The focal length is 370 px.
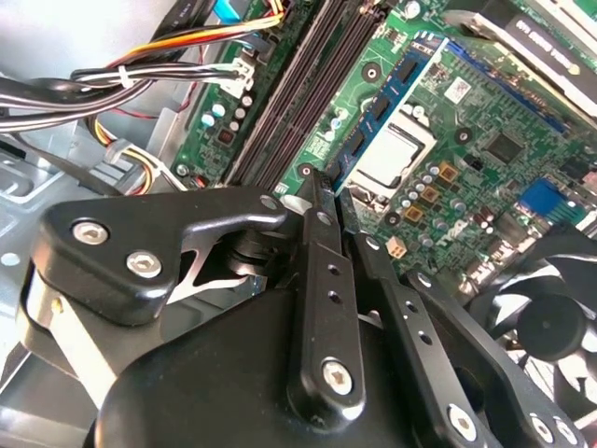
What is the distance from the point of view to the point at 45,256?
0.07 metres

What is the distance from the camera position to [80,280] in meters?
0.07

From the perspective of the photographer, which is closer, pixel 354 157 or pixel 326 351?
pixel 326 351

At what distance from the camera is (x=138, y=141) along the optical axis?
0.842ft

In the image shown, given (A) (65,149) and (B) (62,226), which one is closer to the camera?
(B) (62,226)

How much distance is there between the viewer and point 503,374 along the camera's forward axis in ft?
0.30

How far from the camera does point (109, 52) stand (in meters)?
0.23

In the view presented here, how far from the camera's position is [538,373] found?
7.73 inches

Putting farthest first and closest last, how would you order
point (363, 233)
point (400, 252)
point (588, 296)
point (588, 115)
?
point (400, 252) → point (588, 296) → point (588, 115) → point (363, 233)

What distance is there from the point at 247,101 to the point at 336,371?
0.18 meters

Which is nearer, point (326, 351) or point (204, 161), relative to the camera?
point (326, 351)

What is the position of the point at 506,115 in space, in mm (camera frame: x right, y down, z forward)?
(133, -67, 233)

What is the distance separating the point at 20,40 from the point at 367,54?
0.21m

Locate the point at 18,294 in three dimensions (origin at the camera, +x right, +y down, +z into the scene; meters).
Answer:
(-0.103, 0.027, 0.134)

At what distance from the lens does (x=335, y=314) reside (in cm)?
8.2

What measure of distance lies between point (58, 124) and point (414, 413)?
0.19 metres

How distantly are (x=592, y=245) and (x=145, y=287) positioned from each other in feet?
0.74

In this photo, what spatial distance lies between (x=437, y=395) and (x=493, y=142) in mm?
217

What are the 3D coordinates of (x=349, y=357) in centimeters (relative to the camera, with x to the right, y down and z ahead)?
(1.0, 2.6, 7.2)

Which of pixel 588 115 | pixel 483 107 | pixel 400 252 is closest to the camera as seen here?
pixel 588 115

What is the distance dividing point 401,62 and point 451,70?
84 mm

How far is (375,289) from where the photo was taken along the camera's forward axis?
0.10 m

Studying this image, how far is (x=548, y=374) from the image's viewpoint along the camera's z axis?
0.19 meters
